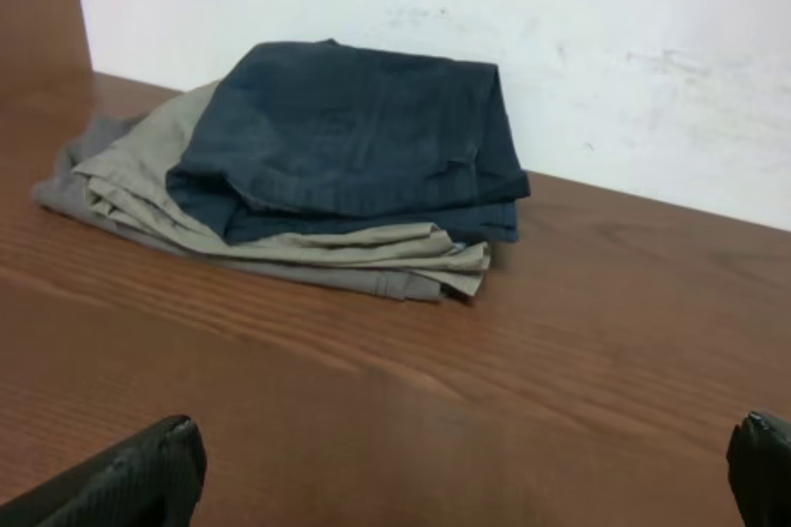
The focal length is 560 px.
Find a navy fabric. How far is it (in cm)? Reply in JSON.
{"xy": [353, 137], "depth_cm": 43.2}
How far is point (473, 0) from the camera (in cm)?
53.4
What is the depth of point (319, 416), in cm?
29.3
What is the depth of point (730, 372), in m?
0.38
